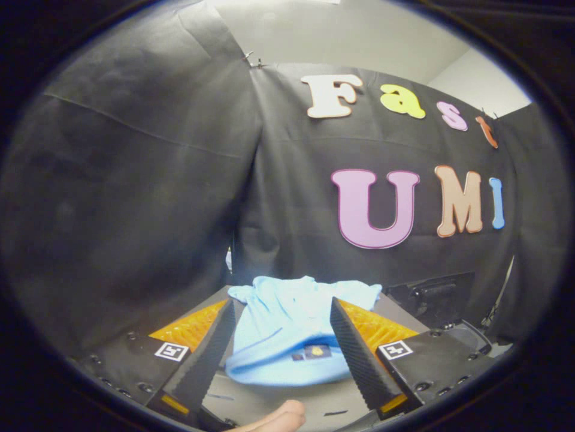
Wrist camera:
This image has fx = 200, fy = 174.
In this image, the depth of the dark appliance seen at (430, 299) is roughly 15.5 inches.
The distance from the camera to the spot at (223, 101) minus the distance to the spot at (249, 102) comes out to -4.6 inches.
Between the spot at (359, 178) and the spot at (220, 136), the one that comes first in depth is the spot at (220, 136).
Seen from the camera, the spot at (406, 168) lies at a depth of 24.3 inches.
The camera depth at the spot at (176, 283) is 15.7 inches.
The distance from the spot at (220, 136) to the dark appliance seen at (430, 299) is 32.0 inches.
